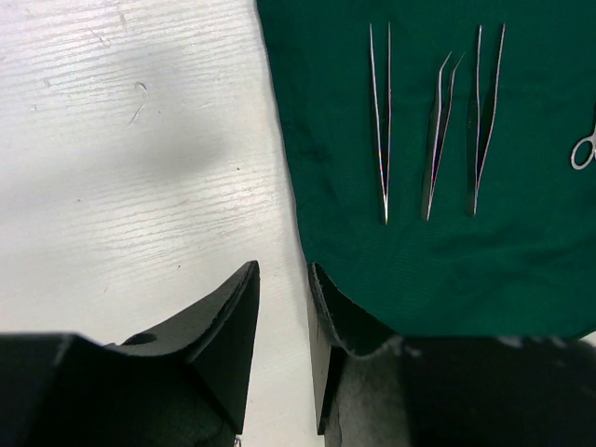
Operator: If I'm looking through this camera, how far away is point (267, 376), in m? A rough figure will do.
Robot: Around 0.30 m.
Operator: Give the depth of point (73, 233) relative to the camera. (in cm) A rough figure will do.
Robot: Around 21 cm.
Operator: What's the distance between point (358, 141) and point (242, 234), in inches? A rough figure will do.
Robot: Around 4 in.
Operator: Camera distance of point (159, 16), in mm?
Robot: Around 184 mm.
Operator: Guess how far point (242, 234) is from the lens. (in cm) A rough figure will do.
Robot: Around 24 cm.
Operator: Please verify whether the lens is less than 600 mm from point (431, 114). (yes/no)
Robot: Yes.
